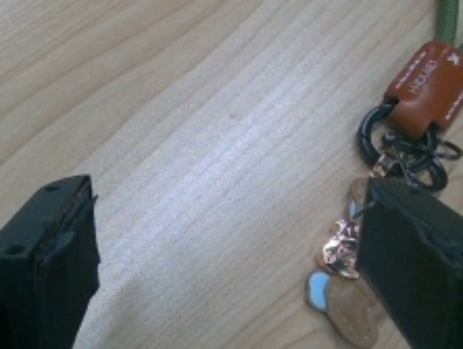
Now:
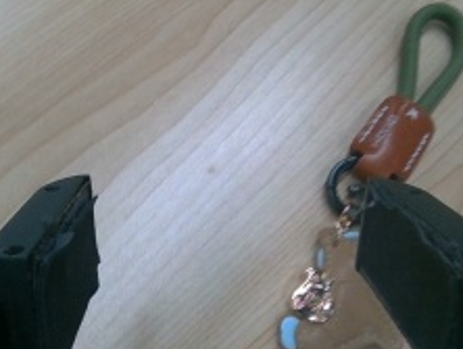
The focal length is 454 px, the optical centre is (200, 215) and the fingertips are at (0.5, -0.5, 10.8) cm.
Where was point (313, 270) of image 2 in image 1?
[345, 222]
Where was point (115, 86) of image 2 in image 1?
[129, 26]
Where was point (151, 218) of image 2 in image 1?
[165, 163]
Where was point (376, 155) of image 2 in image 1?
[414, 103]
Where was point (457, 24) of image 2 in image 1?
out of view
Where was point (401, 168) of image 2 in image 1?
[442, 116]
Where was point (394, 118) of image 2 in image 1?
[433, 64]
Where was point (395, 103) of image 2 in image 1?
[434, 48]
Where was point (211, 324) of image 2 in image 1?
[232, 279]
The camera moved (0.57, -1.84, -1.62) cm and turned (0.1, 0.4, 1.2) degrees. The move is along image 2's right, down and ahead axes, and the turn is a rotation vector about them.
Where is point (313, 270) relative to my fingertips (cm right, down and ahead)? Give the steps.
Same point in image 1: (345, 222)
Lens distortion: small
Corrected for the turn = (345, 222) rotated by (-0.1, -0.4, -1.2) degrees = (342, 220)
Parallax in y = 220 − 270 = -50 px
Pixels from centre = 220 − 215 = 5 px
Depth = (focal length × move down − pixels from centre × move ahead) ÷ parallax = (454 × (-1.84) − 5 × (-1.62)) ÷ (-50) = (-835.36 − (-8.1)) ÷ (-50) = -827.26 ÷ (-50) = 16.5 cm
Right of the camera = (x − centre x) × depth ÷ focal length = (313 − 200) × 16.5 ÷ 454 = 4.1 cm
Down from the camera = (y − centre y) × depth ÷ focal length = (270 − 215) × 16.5 ÷ 454 = 2.0 cm
From the fingertips = (right, down, depth) − fingertips = (4.1, 2.0, 16.5) − (0.5, -0.5, 10.8) = (3.6, 2.5, 5.7) cm
If I closed now, would that point be between the fingertips? no
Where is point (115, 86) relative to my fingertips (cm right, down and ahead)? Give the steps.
Same point in image 1: (129, 26)
Lens distortion: small
Corrected for the turn = (129, 26) rotated by (-0.1, -0.4, -1.2) degrees = (122, 28)
Parallax in y = 28 − 86 = -58 px
Pixels from centre = 28 − 215 = -187 px
Depth = (focal length × move down − pixels from centre × move ahead) ÷ parallax = (454 × (-1.84) − (-187) × (-1.62)) ÷ (-58) = (-835.36 − 302.94) ÷ (-58) = -1138.3 ÷ (-58) = 19.6 cm
Right of the camera = (x − centre x) × depth ÷ focal length = (115 − 200) × 19.6 ÷ 454 = -3.7 cm
Down from the camera = (y − centre y) × depth ÷ focal length = (86 − 215) × 19.6 ÷ 454 = -5.6 cm
From the fingertips = (right, down, depth) − fingertips = (-3.7, -5.6, 19.6) − (0.5, -0.5, 10.8) = (-4.2, -5.1, 8.8) cm
If I closed now, would that point be between the fingertips? no
